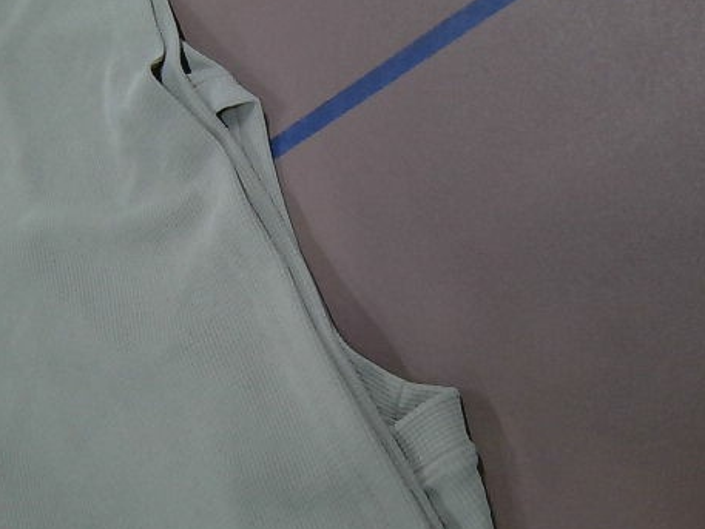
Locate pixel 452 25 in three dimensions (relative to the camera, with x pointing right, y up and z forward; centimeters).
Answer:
(3.9, 9.2, 27.9)

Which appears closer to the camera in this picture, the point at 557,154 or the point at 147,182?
the point at 557,154

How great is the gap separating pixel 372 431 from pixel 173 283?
12.1 cm

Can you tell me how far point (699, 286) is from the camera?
0.711ft

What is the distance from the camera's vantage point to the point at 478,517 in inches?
9.06

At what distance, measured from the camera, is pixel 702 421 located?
20.8 centimetres

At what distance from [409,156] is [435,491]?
125 mm

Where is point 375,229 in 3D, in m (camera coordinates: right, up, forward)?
(0.009, 0.014, 0.278)

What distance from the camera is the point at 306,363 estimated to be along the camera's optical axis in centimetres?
27.5

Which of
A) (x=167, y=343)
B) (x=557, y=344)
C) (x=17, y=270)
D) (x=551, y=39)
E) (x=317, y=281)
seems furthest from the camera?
(x=17, y=270)

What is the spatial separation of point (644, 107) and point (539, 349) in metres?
0.09

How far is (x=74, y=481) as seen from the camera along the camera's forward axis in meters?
0.33

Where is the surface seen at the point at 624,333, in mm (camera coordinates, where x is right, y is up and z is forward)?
(86, -22, 224)

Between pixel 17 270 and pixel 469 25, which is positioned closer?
pixel 469 25

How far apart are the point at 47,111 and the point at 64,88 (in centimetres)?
1.6

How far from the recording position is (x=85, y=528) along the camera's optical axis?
12.46 inches

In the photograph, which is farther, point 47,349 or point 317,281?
point 47,349

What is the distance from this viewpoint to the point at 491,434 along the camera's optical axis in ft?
0.78

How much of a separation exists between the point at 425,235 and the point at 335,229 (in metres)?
0.04

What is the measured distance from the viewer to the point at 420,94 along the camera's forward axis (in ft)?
0.92

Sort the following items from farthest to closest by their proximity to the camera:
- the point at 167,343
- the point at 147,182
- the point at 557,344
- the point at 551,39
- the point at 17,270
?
1. the point at 17,270
2. the point at 147,182
3. the point at 167,343
4. the point at 551,39
5. the point at 557,344

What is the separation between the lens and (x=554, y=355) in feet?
0.77

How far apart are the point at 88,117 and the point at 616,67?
0.26 metres
